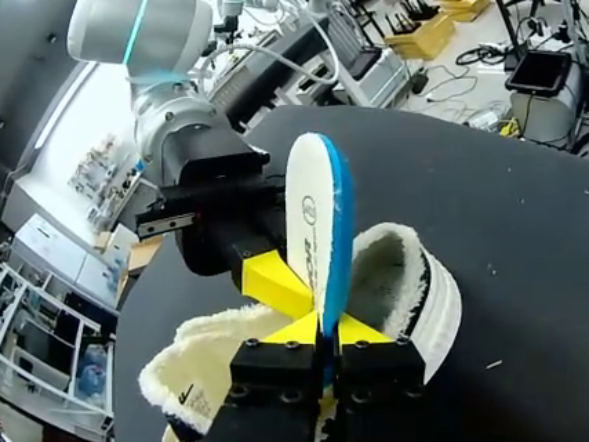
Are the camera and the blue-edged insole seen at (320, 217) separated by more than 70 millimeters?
Yes
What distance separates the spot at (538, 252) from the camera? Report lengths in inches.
4.7 inches.
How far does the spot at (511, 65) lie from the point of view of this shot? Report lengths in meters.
1.118 meters or so.
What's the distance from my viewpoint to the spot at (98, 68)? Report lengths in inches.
I'd estimate 132.6 inches.
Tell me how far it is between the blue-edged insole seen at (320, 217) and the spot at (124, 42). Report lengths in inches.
About 10.6 inches, straight-line.
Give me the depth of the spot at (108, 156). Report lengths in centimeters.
Around 398.9 centimeters.
